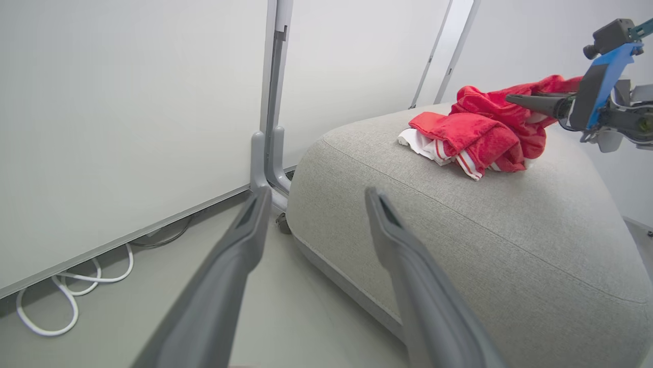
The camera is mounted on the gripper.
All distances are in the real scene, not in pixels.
Prompt: What distance is there between the spot at pixel 443,350 and the spot at pixel 577,290?
Response: 34.9cm.

Prompt: Which is closer to the camera if you compare the spot at pixel 577,290 and the spot at pixel 365,113?
Response: The spot at pixel 577,290.

Prompt: Checking: how far is the spot at pixel 63,298 from my camera right now?
Response: 45.0cm.

Prompt: Can you tell if the spot at pixel 443,350 is closer to the camera than the spot at pixel 584,177? Return a boolean.
Response: True

Prompt: What's the camera's distance to the spot at pixel 338,43?
Response: 75.9cm.

Prompt: How far into the scene is the spot at pixel 289,335, counting from the camera?
Response: 48.1cm.

Prompt: Could you work out the distance between the spot at pixel 289,335 and the spot at pixel 365,113?
Response: 89.6cm.

